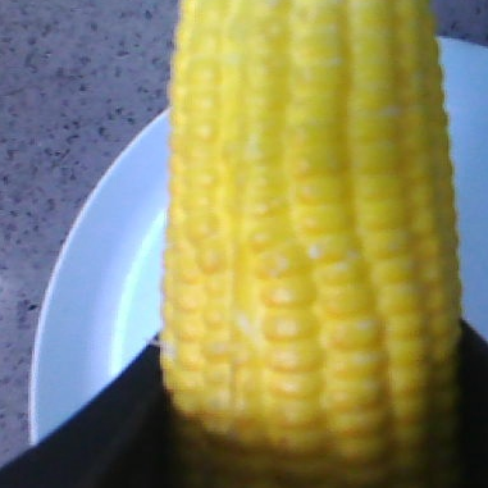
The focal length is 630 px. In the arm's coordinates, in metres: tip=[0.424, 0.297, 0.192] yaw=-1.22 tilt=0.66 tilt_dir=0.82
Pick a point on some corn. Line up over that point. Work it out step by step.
Corn: at (310, 334)
Where the gripper would land: (318, 365)
Offset right in the image ≈ 0.012 m
Offset up in the image ≈ 0.005 m
Image right, in the arm's axes = (cos(yaw), sin(yaw)) = (cos(-1.22), sin(-1.22)) = (0.344, -0.939)
Image up, in the arm's axes = (-sin(yaw), cos(yaw)) = (0.939, 0.344)
Move = offset right × image right + offset up × image up = 0.012 × (0.344, -0.939) + 0.005 × (0.939, 0.344) = (0.009, -0.010) m
New position = tip + move = (0.424, 0.297) + (0.009, -0.010) = (0.433, 0.287) m
Length of the move = √(0.009² + (-0.010)²) = 0.013 m
Lined up before moving (within 0.02 m)? 0.013 < 0.02, so yes
